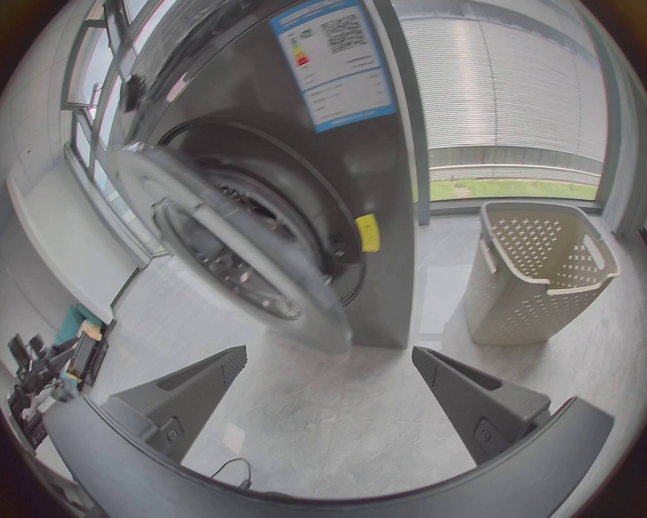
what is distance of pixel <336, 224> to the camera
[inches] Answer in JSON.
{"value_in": 8.6}
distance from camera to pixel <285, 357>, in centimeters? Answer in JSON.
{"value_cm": 62.2}
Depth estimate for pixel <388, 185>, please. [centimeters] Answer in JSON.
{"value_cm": 15.8}
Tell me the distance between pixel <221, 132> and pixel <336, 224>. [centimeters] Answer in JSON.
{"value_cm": 17.2}
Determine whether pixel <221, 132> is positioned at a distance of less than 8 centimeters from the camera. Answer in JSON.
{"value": false}
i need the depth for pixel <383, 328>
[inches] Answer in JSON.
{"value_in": 15.9}
